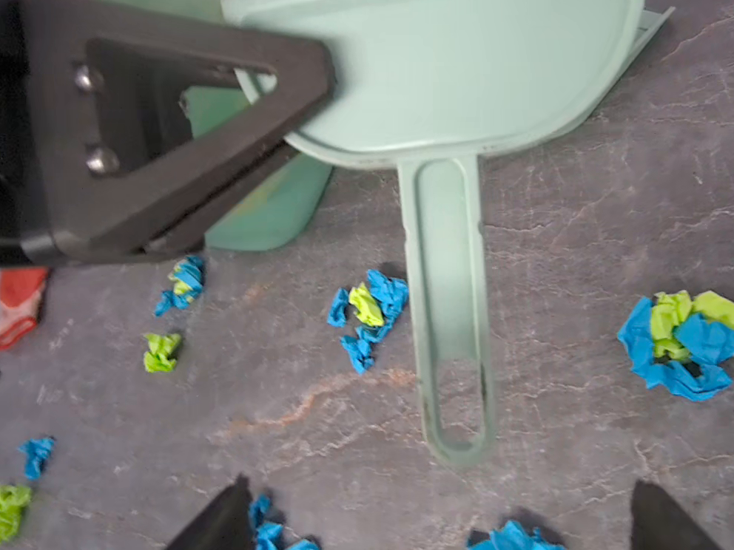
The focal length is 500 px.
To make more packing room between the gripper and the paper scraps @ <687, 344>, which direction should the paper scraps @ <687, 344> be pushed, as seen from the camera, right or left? right
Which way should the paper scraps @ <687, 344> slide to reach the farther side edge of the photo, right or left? left
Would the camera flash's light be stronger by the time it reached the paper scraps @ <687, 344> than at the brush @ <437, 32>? no
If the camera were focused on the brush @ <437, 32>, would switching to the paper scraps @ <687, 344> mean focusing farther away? yes
